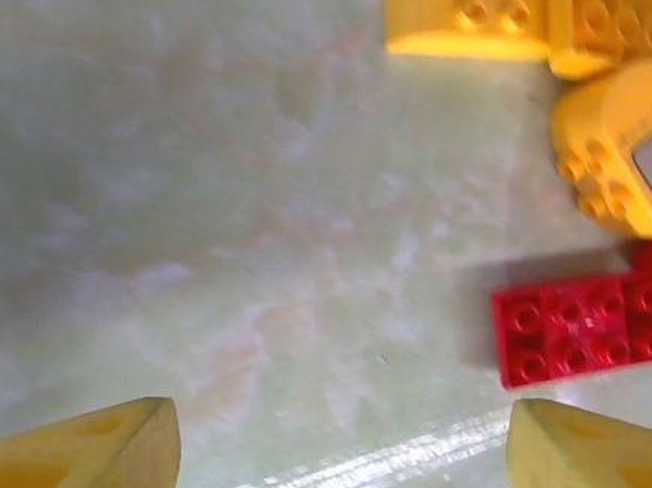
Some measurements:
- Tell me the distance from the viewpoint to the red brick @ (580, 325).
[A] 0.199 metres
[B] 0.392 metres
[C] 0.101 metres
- A
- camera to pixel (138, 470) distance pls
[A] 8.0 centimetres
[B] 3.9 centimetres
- A
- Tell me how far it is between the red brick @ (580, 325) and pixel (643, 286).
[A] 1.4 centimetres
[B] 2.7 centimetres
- B
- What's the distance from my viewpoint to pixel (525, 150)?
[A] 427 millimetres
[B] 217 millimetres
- B
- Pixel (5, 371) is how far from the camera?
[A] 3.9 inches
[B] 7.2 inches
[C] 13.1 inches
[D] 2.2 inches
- B
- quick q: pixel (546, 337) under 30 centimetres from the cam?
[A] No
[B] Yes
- B
